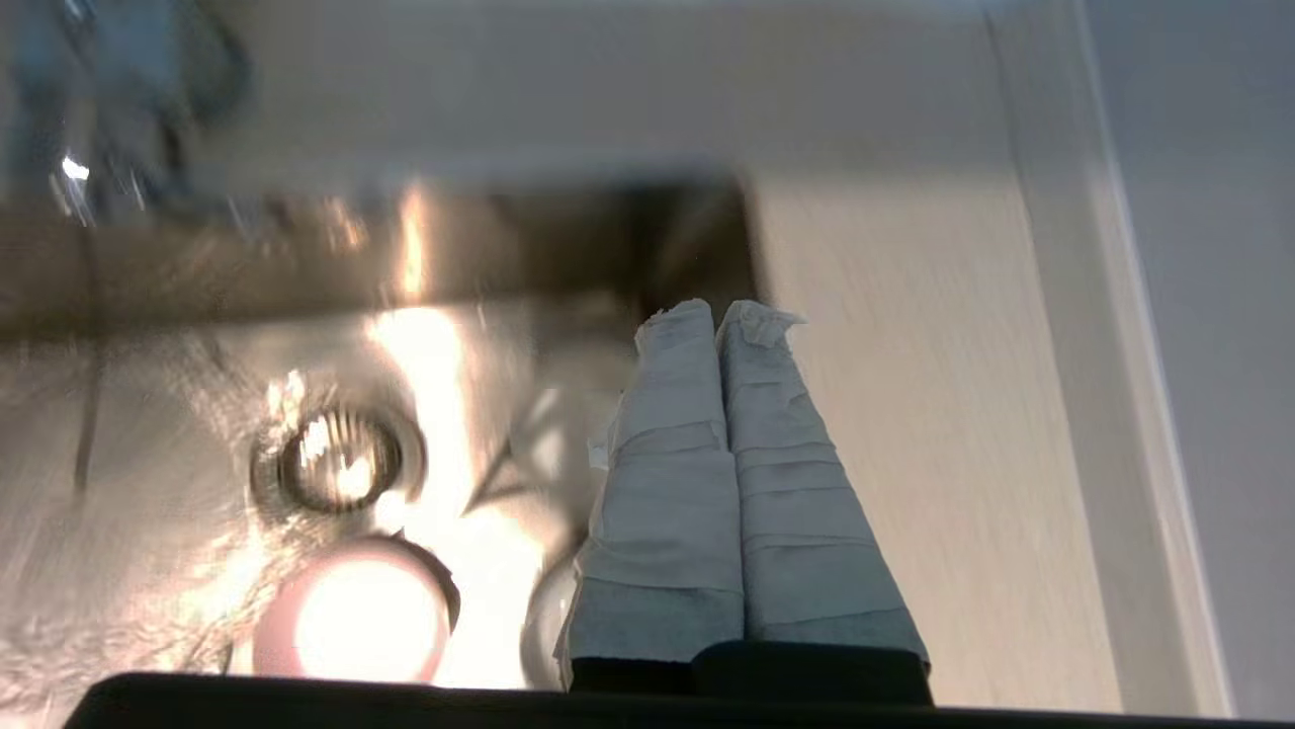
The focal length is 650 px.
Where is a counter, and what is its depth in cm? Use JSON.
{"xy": [911, 457], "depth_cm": 35.0}
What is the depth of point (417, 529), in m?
0.51
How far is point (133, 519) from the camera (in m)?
0.46
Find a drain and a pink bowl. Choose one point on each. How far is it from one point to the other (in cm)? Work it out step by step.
Drain: at (339, 460), depth ≈ 49.8 cm
Pink bowl: at (349, 619), depth ≈ 48.1 cm
Difference in the image plane ≈ 11.7 cm
Depth difference = 49.8 − 48.1 = 1.7 cm
Straight-line distance = √(difference in the image plane² + depth difference²) = √(11.7² + 1.7²) = 11.8 cm
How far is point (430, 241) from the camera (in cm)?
37.4
